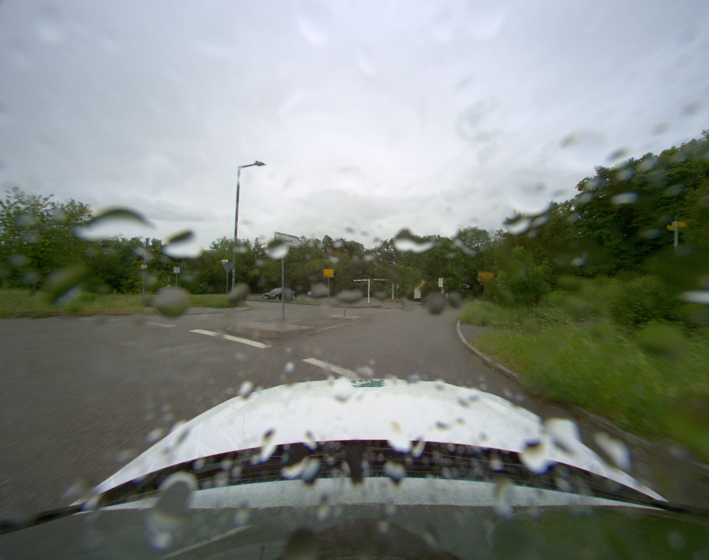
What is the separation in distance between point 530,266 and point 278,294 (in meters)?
21.8

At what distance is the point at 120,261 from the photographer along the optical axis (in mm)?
42598

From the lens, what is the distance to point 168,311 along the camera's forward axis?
11502mm

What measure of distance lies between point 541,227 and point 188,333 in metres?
17.7

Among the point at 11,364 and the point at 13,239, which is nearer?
the point at 11,364

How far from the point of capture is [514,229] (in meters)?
16.4

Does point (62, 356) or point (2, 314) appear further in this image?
point (2, 314)

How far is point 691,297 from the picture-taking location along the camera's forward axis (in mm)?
5856

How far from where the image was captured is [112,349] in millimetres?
5380

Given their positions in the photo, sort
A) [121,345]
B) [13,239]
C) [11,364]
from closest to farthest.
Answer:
1. [11,364]
2. [121,345]
3. [13,239]

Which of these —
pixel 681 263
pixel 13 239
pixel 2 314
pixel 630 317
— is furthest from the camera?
pixel 13 239

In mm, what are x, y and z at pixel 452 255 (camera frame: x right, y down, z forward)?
(20640, -5134, 59177)

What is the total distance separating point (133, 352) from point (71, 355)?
1.03 metres

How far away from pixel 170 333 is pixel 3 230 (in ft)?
71.5

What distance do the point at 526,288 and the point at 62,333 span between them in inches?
649

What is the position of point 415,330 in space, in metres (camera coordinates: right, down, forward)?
(1.89, 1.75, 9.01)

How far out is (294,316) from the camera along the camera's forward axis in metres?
11.6

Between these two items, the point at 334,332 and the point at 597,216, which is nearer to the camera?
the point at 334,332

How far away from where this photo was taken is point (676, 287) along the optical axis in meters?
6.56

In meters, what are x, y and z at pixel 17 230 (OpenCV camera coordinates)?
(-20.91, -2.90, 16.21)

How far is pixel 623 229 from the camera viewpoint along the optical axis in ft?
87.8

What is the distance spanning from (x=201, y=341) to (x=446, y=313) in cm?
1479

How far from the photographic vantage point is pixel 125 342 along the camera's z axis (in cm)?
599
